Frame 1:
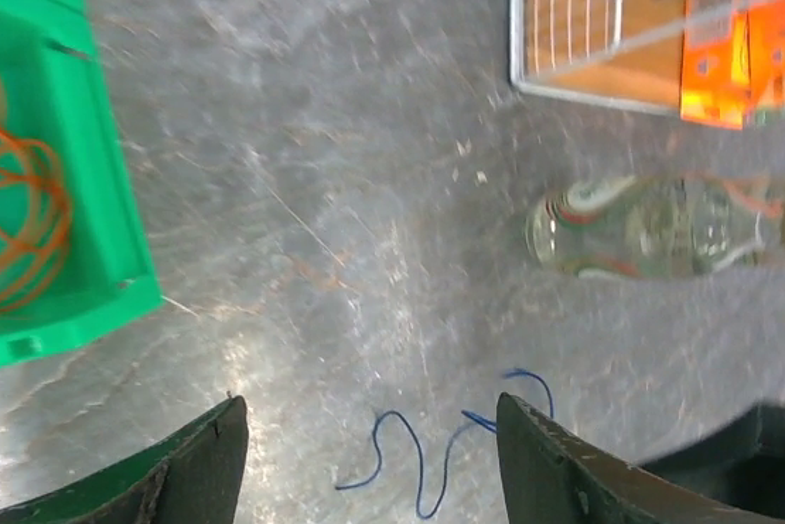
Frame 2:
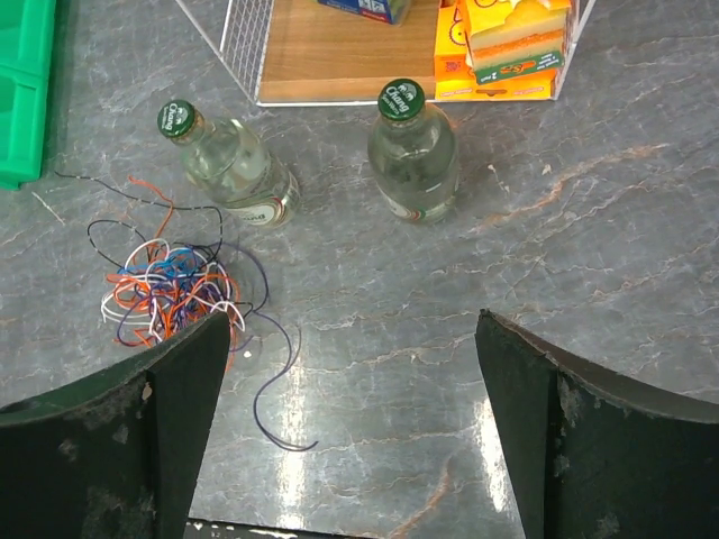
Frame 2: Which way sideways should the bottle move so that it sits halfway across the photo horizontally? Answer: right
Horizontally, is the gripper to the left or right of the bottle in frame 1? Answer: left
